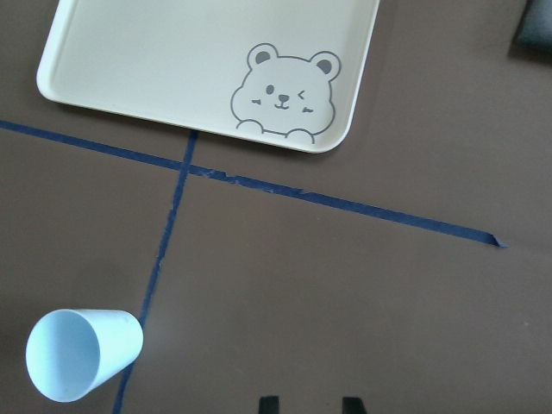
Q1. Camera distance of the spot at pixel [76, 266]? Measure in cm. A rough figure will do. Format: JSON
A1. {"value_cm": 45}

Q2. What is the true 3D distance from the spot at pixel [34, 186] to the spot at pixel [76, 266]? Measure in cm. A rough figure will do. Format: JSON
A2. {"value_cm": 12}

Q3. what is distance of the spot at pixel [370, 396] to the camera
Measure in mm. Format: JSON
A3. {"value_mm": 361}

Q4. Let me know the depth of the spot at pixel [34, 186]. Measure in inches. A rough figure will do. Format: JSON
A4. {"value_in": 19}

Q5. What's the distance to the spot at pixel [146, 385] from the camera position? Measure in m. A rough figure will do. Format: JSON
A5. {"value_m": 0.41}

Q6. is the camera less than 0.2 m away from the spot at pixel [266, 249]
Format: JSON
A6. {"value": false}

